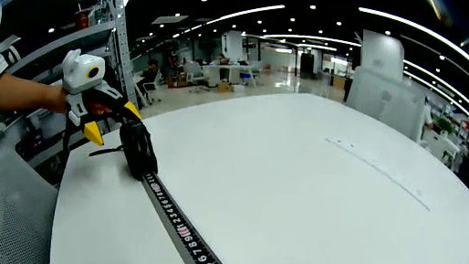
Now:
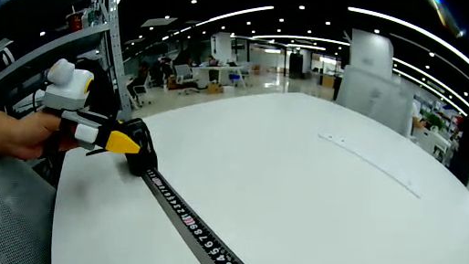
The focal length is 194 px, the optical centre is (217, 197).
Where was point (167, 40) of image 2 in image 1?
[178, 38]
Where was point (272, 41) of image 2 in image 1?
[283, 40]
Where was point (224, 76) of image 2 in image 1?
[235, 74]
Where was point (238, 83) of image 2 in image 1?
[249, 82]
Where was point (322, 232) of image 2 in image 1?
[324, 247]
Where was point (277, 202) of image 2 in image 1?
[279, 212]
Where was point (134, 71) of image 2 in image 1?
[144, 68]
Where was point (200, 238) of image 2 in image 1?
[194, 252]
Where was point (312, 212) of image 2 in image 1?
[315, 224]
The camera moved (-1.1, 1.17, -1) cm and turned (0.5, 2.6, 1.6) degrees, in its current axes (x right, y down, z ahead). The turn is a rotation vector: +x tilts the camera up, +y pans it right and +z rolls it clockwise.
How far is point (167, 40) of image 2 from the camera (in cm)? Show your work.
Same point in image 1: (178, 38)
Lens distortion: too large to triangulate
Depth by eye ≈ 443.0 cm
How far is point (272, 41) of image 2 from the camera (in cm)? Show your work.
Same point in image 1: (283, 40)
Lens distortion: too large to triangulate
Depth by eye ≈ 456.2 cm
